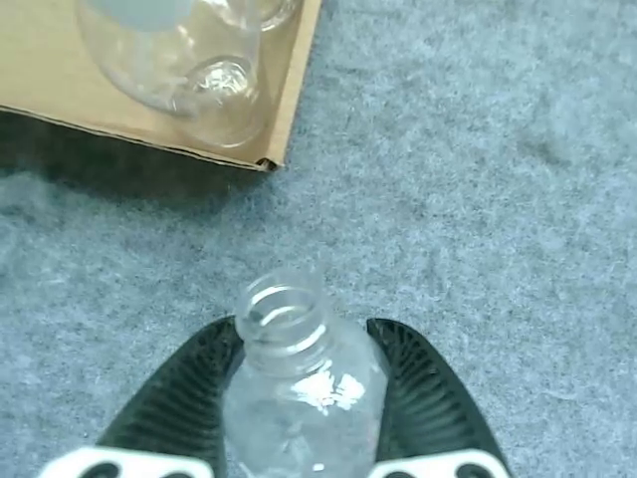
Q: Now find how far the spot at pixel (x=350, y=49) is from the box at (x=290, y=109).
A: 5.9 centimetres.
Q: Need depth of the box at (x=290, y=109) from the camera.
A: 15.1 centimetres.
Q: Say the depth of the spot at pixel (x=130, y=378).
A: 19.3 centimetres.
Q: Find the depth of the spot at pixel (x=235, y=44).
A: 18.5 centimetres.
